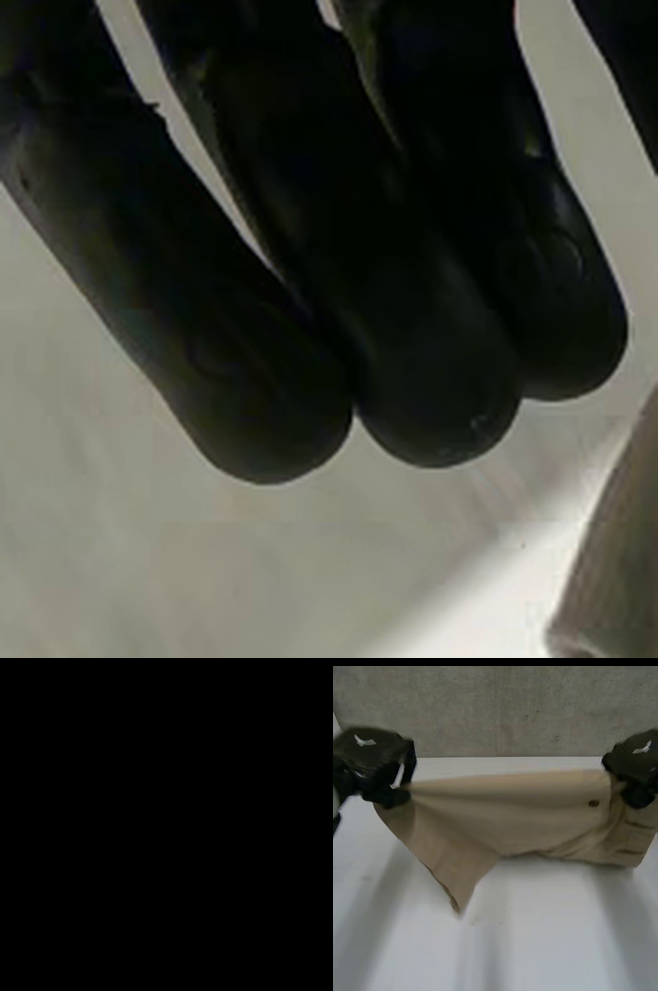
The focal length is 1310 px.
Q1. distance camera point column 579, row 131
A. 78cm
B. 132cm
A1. A

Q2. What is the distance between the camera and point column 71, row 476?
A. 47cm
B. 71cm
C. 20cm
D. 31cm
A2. B

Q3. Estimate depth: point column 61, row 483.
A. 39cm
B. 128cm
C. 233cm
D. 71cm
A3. D

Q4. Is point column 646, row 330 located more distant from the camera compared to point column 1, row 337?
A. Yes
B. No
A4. A

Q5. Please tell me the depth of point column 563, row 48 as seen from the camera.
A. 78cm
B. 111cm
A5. A

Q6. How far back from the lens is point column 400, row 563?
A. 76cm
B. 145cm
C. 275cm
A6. A

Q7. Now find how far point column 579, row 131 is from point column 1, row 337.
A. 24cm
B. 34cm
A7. B

